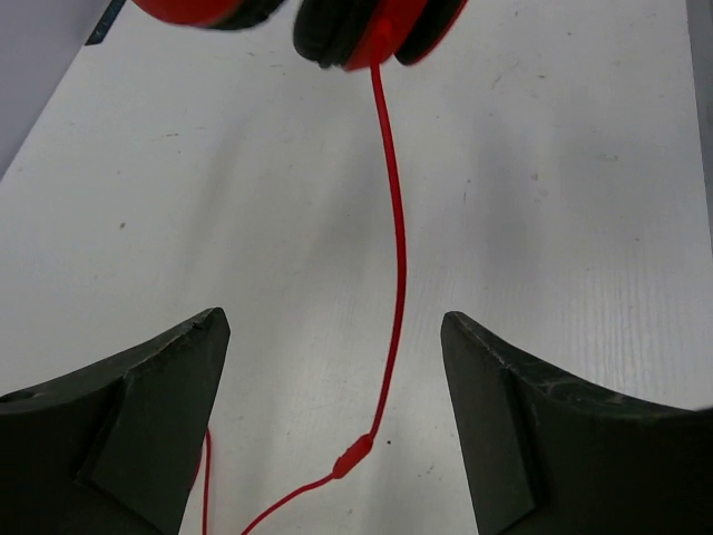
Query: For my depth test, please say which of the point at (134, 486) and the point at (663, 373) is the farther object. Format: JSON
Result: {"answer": "point at (663, 373)"}
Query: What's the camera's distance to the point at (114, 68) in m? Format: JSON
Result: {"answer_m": 0.554}
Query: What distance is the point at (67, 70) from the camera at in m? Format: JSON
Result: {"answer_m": 0.584}
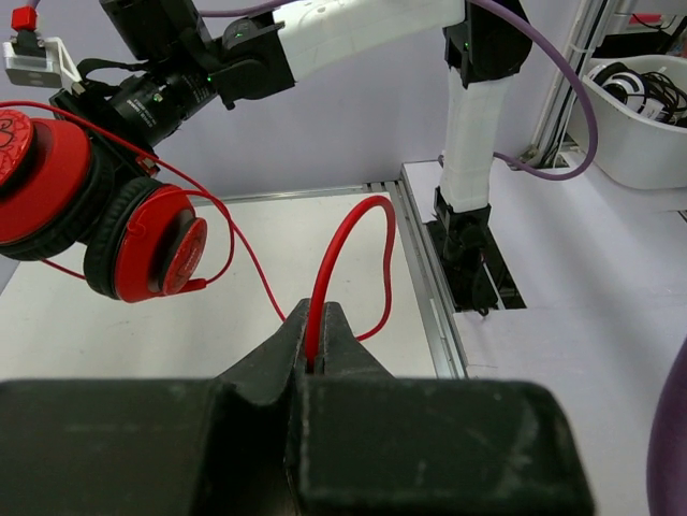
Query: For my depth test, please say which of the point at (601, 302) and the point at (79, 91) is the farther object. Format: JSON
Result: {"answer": "point at (601, 302)"}
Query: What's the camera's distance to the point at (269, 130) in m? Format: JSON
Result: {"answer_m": 0.824}
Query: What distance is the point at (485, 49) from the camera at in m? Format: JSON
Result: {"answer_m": 0.415}
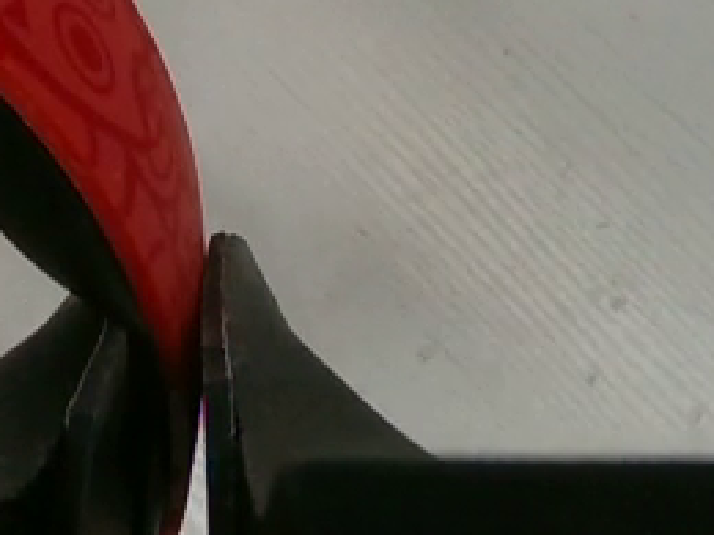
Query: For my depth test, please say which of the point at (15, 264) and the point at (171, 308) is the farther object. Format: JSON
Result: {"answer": "point at (15, 264)"}
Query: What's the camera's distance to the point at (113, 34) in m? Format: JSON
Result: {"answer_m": 0.107}
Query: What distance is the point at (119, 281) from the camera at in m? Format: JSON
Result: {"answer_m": 0.105}
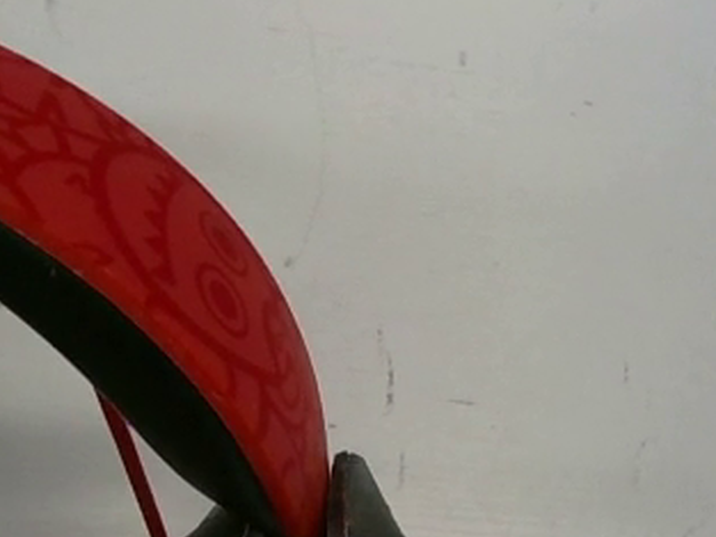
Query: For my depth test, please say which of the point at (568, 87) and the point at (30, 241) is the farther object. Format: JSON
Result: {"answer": "point at (568, 87)"}
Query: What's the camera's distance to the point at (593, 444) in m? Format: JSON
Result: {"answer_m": 0.383}
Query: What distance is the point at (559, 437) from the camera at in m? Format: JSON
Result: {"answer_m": 0.382}
